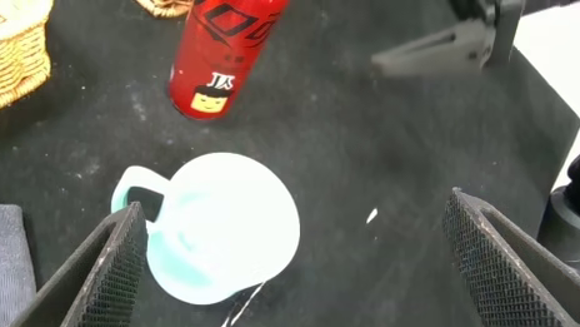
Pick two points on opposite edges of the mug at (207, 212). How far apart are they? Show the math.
Actual size: about 7.4 cm
Endpoints: (180, 169), (253, 284)
Apparent size = sqrt((253 - 180)^2 + (284 - 169)^2) = 136 px
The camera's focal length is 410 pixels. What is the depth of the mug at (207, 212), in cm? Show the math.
Distance from the camera = focal length * actual size / apparent size = 410 * 7.4 / 136 = 22.3 cm
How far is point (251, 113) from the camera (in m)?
0.380
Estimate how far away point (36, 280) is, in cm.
25.7
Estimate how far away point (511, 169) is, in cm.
53.4
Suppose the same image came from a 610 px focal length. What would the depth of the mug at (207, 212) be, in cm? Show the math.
Distance from the camera = focal length * actual size / apparent size = 610 * 7.4 / 136 = 33.2 cm
